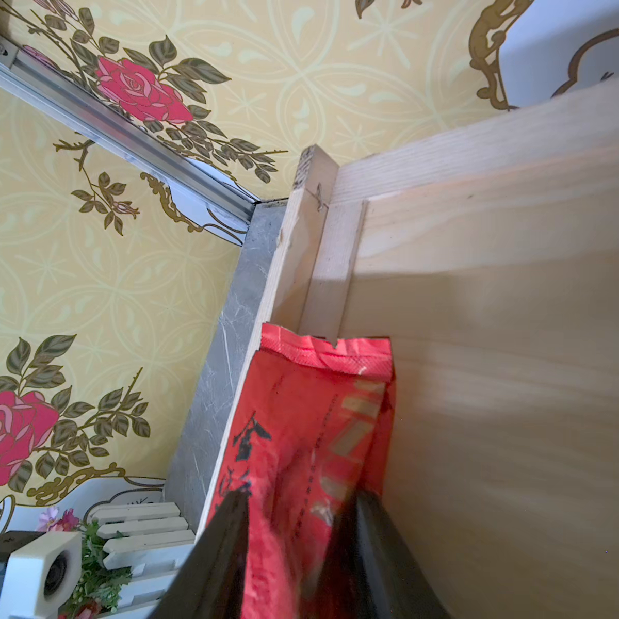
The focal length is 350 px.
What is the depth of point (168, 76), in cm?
39.0
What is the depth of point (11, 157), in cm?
45.7
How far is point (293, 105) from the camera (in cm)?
36.4
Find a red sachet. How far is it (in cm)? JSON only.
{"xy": [311, 426], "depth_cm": 9.8}
